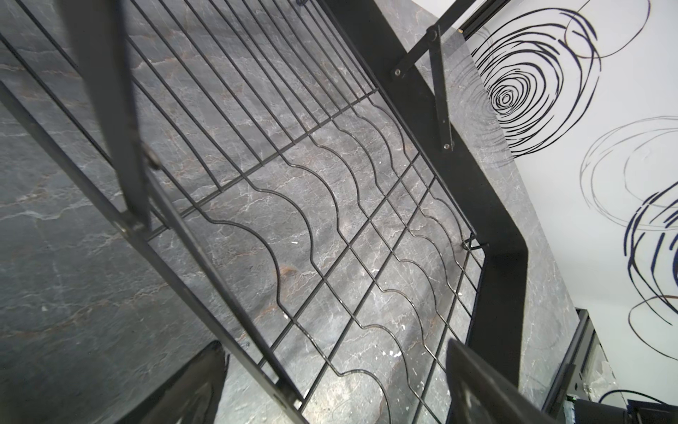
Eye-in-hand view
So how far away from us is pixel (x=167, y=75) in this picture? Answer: 16.8 cm
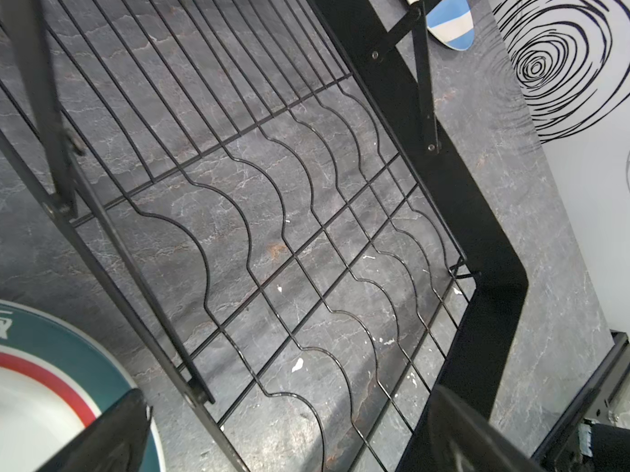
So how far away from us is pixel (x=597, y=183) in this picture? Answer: 61.9 cm
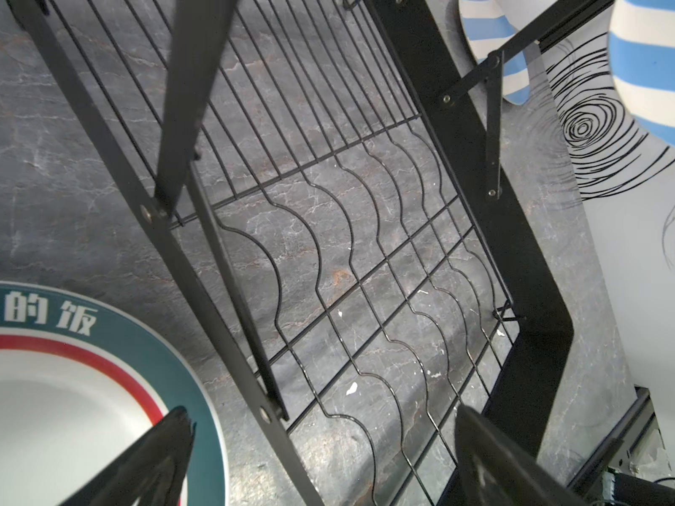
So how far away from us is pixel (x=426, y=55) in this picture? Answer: 27.2 cm
